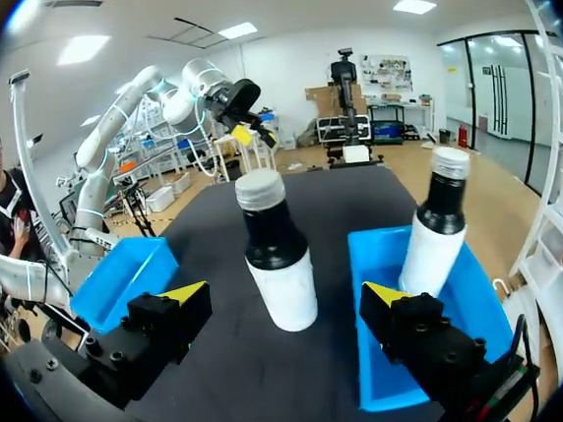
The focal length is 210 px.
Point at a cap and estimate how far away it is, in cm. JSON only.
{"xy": [261, 187], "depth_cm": 15.6}
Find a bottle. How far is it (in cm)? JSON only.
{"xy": [277, 253], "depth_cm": 18.0}
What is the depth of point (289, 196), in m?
0.575
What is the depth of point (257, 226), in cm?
17.1
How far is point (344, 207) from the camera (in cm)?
48.3
